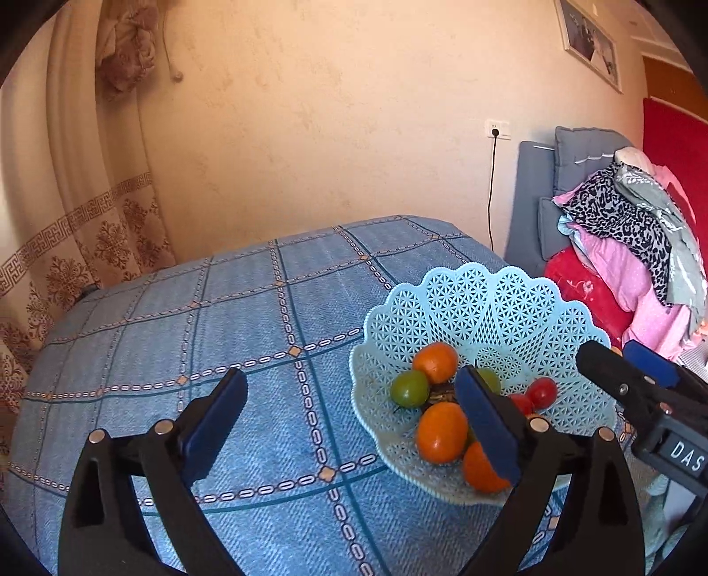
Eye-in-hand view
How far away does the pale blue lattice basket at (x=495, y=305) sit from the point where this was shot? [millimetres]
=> 247 mm.
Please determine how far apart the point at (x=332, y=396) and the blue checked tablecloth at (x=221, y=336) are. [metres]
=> 0.152 m.
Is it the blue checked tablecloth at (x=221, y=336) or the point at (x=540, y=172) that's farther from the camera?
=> The point at (x=540, y=172).
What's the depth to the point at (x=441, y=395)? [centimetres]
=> 18.5 cm.
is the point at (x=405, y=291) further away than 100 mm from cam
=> Yes.
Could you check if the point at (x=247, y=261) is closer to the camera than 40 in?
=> Yes.
